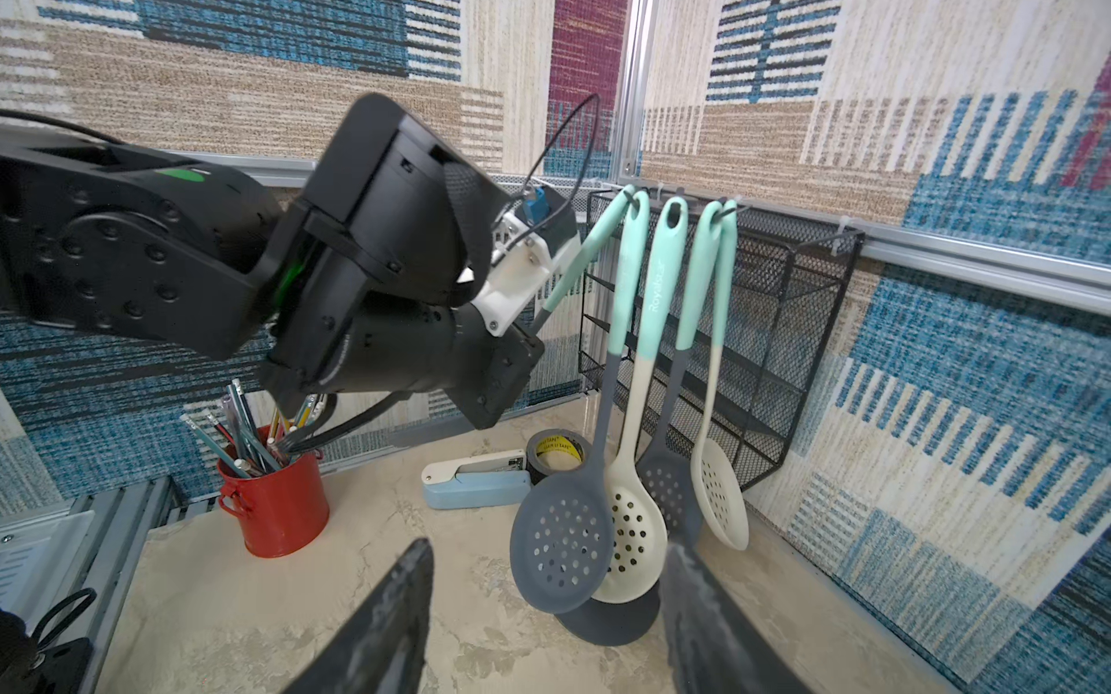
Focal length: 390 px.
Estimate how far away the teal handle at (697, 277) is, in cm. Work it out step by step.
True span ≈ 10.7 cm
Edge pixels: (683, 350), (714, 201)
Apparent span = √((714 − 683)² + (350 − 201)²) = 152 px
Distance from the camera = focal length × true span ÷ apparent span = 390 × 10.7 ÷ 152 = 27.5 cm
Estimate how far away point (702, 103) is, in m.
0.564
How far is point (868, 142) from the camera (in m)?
0.407
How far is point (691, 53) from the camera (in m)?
0.567
